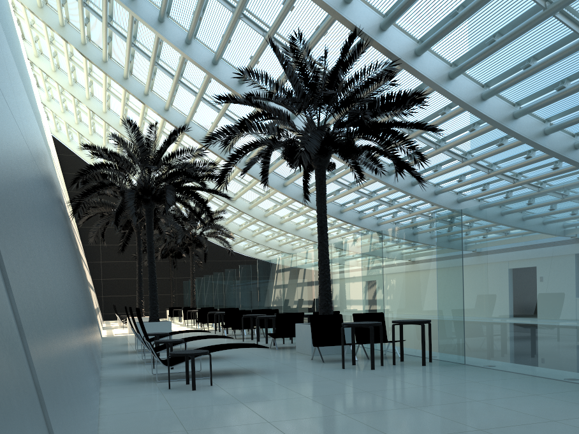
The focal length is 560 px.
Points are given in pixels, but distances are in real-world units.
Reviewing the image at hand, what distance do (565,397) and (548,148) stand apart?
30.4 ft

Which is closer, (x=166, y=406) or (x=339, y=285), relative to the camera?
(x=166, y=406)

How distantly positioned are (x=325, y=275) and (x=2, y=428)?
35.2 ft

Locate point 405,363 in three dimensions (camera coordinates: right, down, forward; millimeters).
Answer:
(2066, 2591, 9634)

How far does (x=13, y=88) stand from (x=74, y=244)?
10.9m

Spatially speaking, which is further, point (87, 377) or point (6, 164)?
point (87, 377)

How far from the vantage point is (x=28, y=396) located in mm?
2221

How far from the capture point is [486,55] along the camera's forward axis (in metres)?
12.2

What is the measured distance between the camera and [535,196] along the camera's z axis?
801cm

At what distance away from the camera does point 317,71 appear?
38.5ft

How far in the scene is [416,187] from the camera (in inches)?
779

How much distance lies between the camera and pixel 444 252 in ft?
30.9

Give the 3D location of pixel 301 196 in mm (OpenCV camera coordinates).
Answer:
(516, -849, 24933)

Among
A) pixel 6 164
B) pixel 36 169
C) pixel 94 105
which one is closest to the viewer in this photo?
pixel 6 164

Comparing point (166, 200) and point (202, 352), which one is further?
point (166, 200)

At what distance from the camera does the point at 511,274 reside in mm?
8349

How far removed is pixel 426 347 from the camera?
1037 cm

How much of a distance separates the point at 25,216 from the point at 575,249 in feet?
21.2

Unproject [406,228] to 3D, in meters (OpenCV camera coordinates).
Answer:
(2.35, 0.24, 11.31)

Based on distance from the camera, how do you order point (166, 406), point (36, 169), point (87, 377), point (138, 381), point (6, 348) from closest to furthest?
point (6, 348) → point (87, 377) → point (166, 406) → point (36, 169) → point (138, 381)

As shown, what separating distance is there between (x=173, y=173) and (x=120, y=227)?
4.86m

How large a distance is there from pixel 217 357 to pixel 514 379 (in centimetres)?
632

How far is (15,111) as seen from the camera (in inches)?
261
